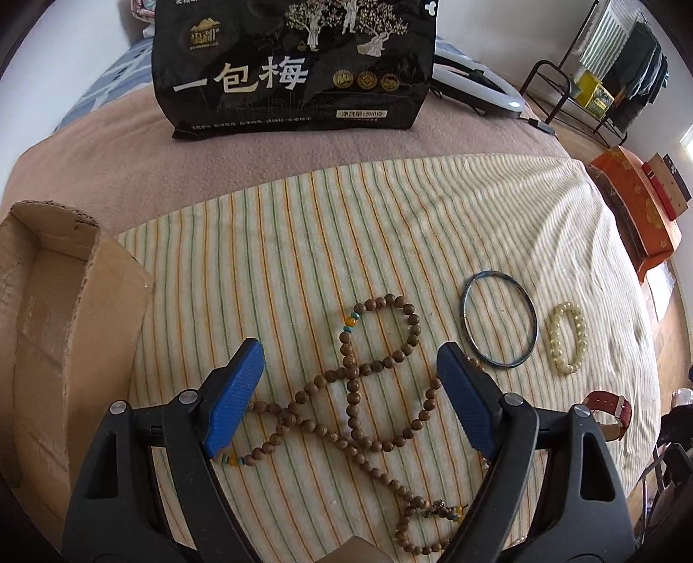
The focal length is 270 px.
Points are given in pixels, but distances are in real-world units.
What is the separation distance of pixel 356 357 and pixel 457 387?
0.195ft

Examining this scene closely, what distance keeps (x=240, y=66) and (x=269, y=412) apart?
0.782ft

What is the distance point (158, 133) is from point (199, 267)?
0.18m

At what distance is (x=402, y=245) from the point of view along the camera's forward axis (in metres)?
0.17

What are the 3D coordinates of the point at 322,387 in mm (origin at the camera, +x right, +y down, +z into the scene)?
(-13, 58, 128)

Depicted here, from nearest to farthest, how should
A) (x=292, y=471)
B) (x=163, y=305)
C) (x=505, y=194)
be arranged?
(x=292, y=471) → (x=163, y=305) → (x=505, y=194)

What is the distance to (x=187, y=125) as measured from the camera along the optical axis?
177 mm

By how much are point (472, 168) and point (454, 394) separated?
0.20 m

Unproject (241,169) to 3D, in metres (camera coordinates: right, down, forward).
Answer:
(-0.080, -0.079, 0.180)

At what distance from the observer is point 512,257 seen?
181 mm

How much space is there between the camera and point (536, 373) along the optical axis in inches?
5.76

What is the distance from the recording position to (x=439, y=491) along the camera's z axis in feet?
0.36

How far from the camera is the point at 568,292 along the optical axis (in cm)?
18.0

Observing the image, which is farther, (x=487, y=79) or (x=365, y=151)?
(x=487, y=79)

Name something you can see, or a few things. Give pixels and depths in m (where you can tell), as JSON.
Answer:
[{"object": "dark bangle", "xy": [498, 321]}, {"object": "pale bead bracelet", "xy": [565, 338]}, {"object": "black snack bag", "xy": [295, 65], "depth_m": 0.161}, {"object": "long brown wooden bead necklace", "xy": [353, 398]}, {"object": "open cardboard box", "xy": [52, 338]}, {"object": "red watch", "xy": [610, 408]}]

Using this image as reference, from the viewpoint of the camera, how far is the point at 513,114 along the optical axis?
280 millimetres

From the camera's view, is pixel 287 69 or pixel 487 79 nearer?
pixel 287 69

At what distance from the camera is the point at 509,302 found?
167mm
